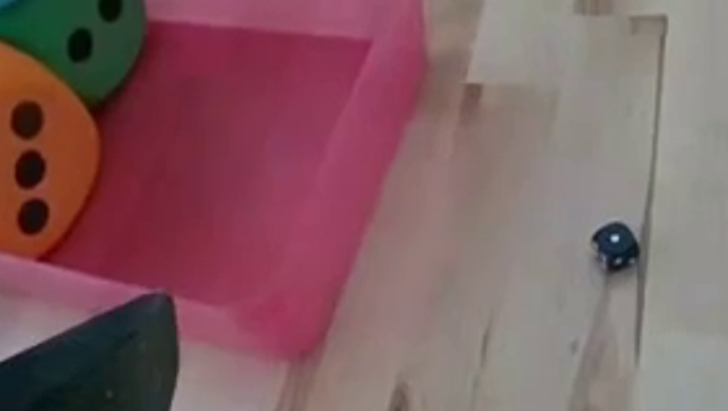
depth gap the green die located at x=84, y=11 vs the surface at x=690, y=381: 11.3cm
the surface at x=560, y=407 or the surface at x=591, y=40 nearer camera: The surface at x=560, y=407
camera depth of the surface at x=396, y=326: 33.3cm
